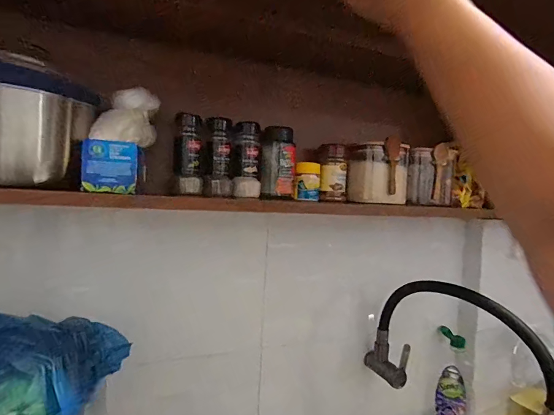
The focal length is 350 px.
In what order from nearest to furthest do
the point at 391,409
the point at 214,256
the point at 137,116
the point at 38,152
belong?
the point at 38,152
the point at 137,116
the point at 214,256
the point at 391,409

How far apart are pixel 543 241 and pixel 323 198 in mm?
427

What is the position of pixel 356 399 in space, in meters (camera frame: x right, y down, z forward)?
(0.177, 0.423, 0.776)

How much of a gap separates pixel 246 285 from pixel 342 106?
364 millimetres

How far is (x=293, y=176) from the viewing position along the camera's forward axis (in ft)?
1.923

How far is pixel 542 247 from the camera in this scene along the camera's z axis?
20.4 centimetres

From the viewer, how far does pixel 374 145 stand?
1.951ft

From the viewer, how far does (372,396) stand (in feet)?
2.551

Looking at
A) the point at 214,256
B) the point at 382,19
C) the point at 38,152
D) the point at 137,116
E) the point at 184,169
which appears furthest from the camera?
the point at 214,256

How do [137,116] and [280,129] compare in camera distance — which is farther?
[280,129]

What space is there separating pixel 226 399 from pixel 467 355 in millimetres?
514

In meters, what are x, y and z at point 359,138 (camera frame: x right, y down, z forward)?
(0.149, -0.124, 0.624)

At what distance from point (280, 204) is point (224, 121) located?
16.7 cm

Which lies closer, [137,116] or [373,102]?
[137,116]

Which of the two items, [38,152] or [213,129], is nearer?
[38,152]

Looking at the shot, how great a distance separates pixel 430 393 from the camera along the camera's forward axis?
76.2 centimetres

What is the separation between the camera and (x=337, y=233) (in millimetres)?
757

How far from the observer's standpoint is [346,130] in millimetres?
632

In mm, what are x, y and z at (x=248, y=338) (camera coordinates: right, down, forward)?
(-51, 237, 645)

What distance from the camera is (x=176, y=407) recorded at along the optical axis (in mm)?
631

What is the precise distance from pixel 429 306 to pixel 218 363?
480mm

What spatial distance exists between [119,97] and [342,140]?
36.9 cm

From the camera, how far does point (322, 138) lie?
2.169 feet
